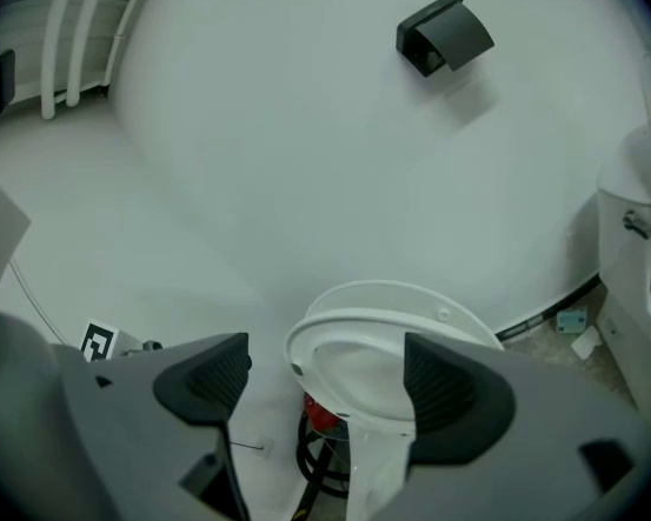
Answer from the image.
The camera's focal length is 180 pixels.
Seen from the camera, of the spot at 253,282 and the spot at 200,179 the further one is the spot at 253,282.
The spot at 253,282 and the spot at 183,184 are 58.0 centimetres apart.
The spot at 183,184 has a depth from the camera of 62.7 centimetres.
